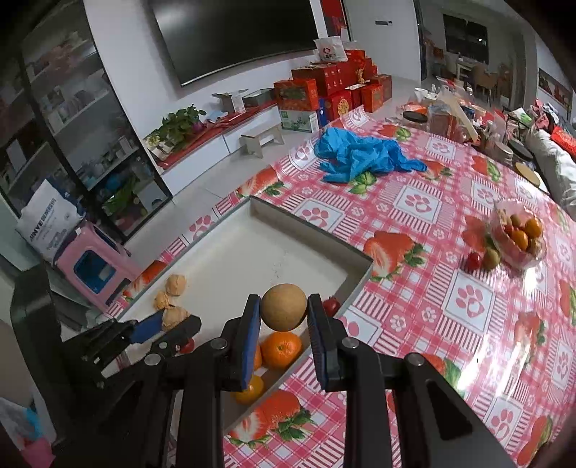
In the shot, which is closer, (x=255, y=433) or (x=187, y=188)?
(x=255, y=433)

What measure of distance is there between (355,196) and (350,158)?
8.6 cm

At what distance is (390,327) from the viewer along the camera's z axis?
0.208m

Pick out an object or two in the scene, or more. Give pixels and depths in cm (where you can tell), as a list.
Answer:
- pink stool [95, 266]: 91.3 cm
- green fruit [491, 259]
- strawberry tablecloth [450, 299]: 20.3 cm
- oranges [281, 349]: 18.7 cm
- smooth round tan fruit [283, 311]: 10.7 cm

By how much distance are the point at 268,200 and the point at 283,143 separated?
1522 mm

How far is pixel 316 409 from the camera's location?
0.564 ft

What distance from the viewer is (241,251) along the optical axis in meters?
0.311

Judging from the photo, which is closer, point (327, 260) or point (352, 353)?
point (352, 353)

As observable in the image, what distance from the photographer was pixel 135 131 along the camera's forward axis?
3.233 feet

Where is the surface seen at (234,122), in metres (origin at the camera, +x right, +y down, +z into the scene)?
(-0.362, -0.929, 1.457)

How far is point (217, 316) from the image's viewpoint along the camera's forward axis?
253mm

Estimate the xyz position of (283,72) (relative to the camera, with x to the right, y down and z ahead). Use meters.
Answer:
(0.010, -1.838, 1.815)

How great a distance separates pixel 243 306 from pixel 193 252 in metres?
0.111

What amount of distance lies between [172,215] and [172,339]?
4.588 feet

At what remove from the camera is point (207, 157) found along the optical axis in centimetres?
147.1

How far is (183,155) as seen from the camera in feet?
4.330

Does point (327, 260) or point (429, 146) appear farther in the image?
point (429, 146)

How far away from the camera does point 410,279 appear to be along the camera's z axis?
0.234 meters
